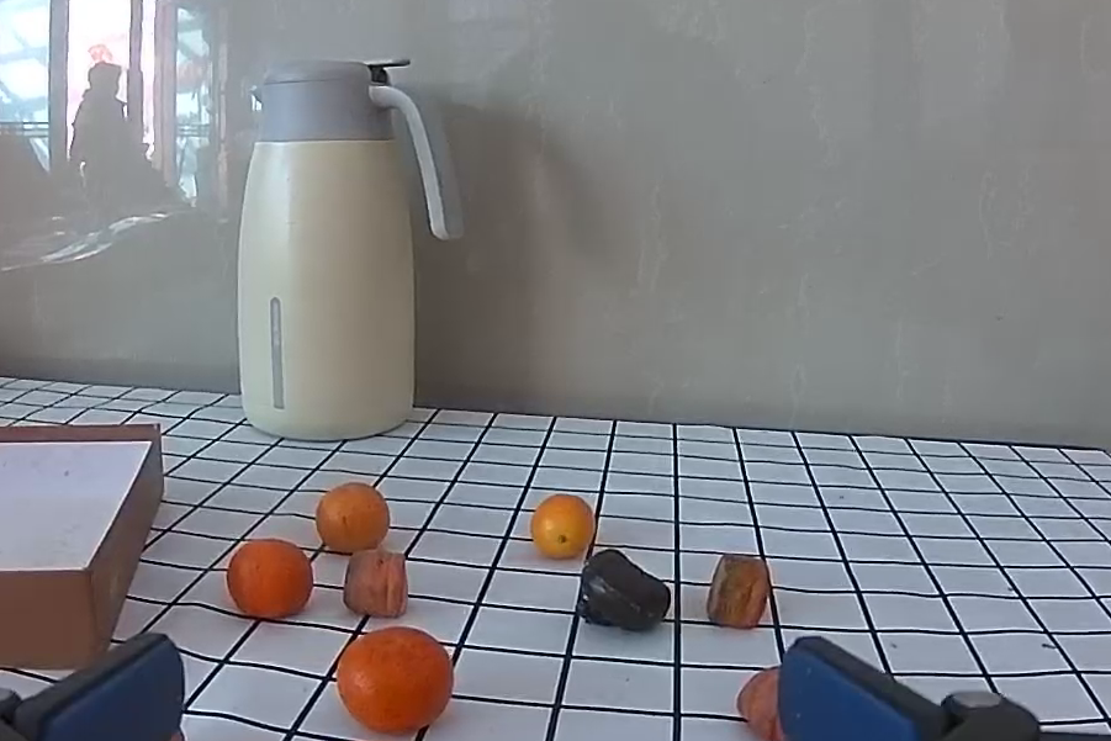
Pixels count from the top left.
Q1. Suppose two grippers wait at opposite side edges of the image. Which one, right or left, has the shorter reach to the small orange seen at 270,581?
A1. left

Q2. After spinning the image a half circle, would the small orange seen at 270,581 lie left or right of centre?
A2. right

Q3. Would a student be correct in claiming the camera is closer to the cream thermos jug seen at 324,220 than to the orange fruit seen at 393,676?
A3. no

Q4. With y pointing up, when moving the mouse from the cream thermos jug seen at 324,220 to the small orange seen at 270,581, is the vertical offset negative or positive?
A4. negative

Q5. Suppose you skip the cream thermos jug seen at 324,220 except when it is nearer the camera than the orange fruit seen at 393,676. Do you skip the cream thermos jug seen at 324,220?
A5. yes

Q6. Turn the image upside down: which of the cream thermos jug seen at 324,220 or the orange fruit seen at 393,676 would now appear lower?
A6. the cream thermos jug

